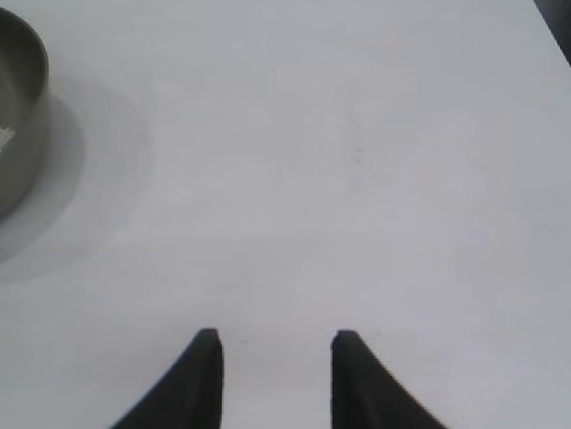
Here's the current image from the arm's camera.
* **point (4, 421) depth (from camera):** 0.316 m
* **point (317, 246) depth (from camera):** 0.386 m
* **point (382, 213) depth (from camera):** 0.402 m
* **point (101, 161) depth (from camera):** 0.438 m
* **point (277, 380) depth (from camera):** 0.328 m
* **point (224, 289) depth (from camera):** 0.367 m
